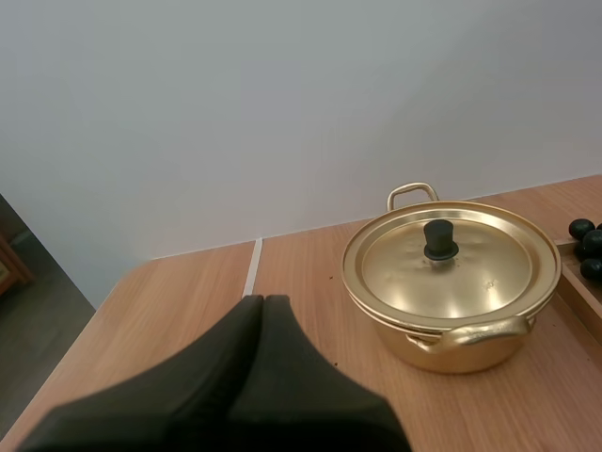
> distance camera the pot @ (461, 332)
Around 219 mm.
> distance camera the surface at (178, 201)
Around 520 mm.
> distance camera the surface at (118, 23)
Around 402 mm.
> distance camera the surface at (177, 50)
Around 416 mm.
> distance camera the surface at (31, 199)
Around 521 mm.
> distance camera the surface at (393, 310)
Around 269 mm.
